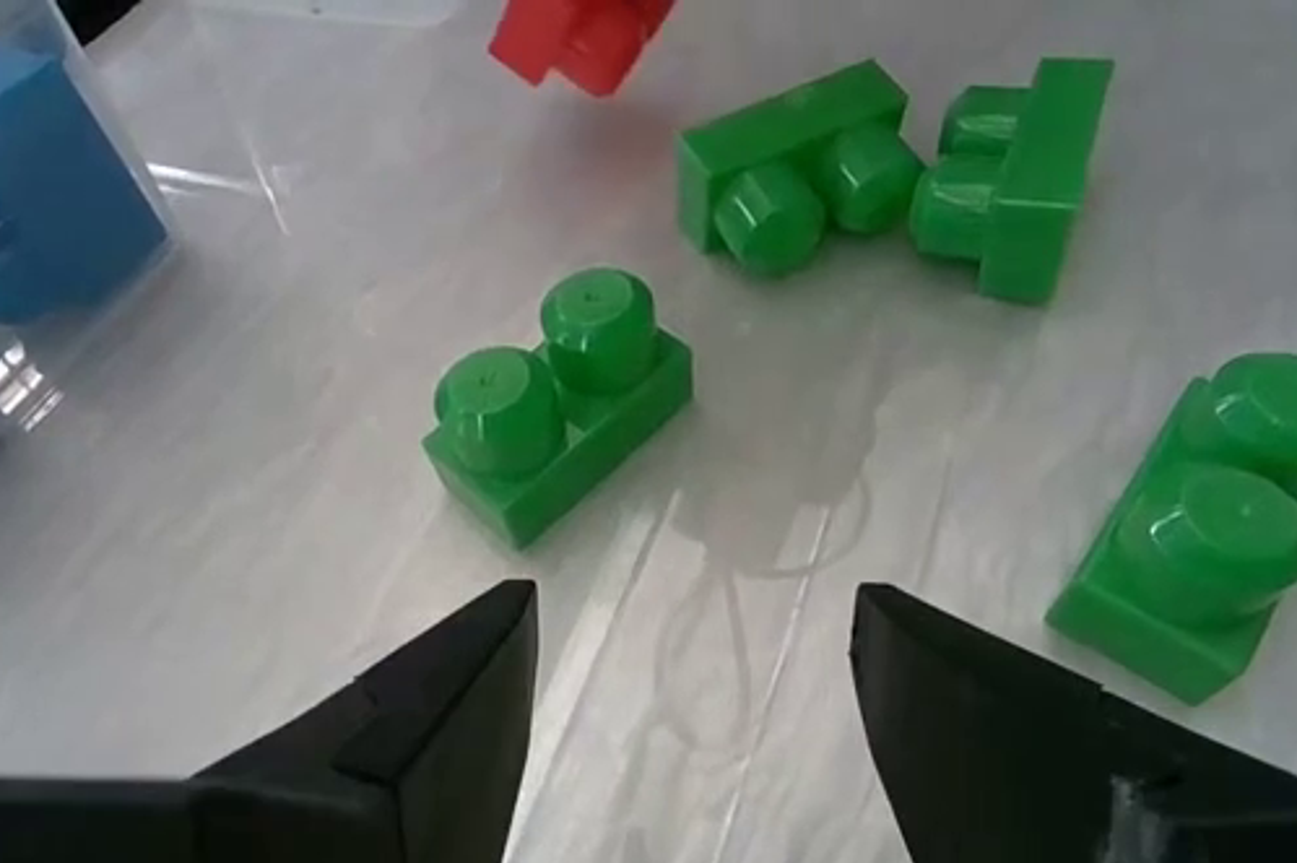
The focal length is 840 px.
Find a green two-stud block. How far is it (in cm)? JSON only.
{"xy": [801, 167], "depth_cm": 23.4}
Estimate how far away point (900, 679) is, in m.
0.088
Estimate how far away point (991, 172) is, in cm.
21.6
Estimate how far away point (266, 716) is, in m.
0.192
